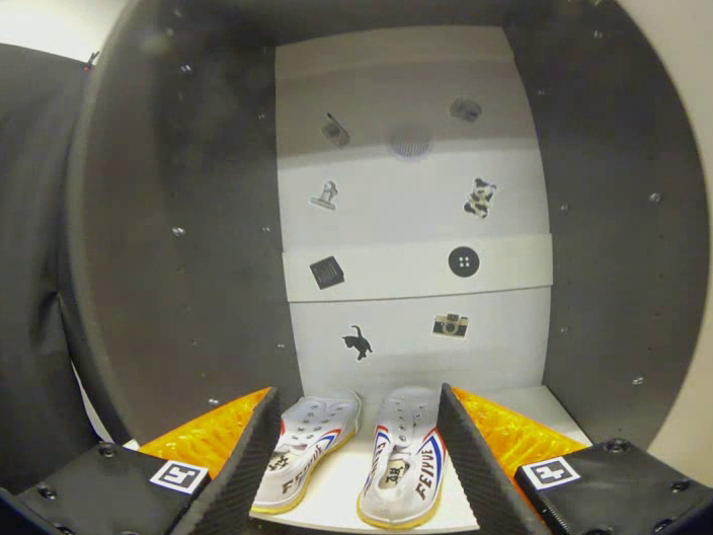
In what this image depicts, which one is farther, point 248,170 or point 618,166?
point 248,170

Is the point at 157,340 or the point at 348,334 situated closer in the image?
the point at 157,340

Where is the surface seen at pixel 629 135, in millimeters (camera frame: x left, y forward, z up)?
(-204, 165, 113)

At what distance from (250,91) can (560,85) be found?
0.352 meters

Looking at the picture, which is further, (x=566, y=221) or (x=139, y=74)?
(x=566, y=221)

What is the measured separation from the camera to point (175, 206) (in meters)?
0.217

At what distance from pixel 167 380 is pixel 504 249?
0.373 meters

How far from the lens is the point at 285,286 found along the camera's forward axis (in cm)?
40.9

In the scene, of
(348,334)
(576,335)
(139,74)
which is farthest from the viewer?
(348,334)

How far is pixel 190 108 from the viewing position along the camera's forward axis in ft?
0.745

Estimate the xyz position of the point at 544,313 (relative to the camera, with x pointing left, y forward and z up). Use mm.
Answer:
(-236, 368, -68)

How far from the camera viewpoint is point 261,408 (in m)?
0.120

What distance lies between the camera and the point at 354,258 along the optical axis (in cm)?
39.6

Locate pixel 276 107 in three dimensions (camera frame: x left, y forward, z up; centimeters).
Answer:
(11.1, 40.1, 25.2)

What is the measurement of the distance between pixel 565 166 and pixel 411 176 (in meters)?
0.183

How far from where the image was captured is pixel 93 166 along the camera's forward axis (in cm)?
13.9

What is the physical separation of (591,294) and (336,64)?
1.505ft

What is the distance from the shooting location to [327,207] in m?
0.399

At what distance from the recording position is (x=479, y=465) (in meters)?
0.083

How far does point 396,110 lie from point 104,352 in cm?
41.9

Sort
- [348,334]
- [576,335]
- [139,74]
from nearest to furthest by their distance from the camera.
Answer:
[139,74], [576,335], [348,334]

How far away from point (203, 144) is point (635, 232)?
0.365 meters

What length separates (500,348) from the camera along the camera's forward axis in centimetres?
38.0
